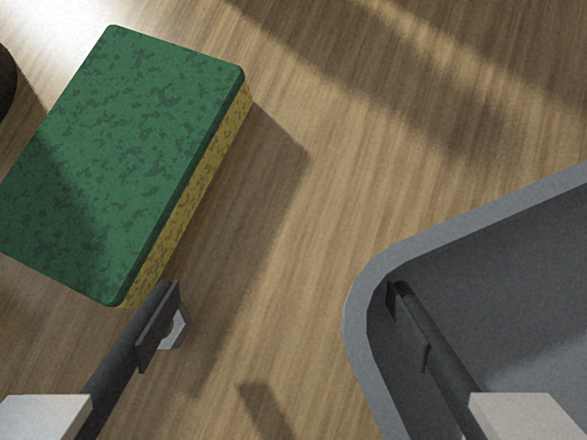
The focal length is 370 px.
distance camera pixel <237, 187>
Tell me briefly.
=> Depth: 175 mm.
Estimate the distance between the camera and pixel <94, 347>. Tell me briefly.
=> That's 160 mm.
Checking: how far is pixel <243, 65> from my camera right now? Tell me briefly.
=> About 194 mm from the camera.
How far away does the sponge near <121, 165> sit from the point where this was shot? Tell me briefly.
=> Maybe 155 mm.
depth from camera for pixel <167, 266>
Tell me briefly.
=> It's 168 mm away.
I wonder if pixel <560, 215> is further away from the camera than pixel <245, 118>.
=> nope
Quick check: how far is pixel <214, 199> from the sponge near <121, 165>? Tell me briefly.
=> That's roughly 42 mm.
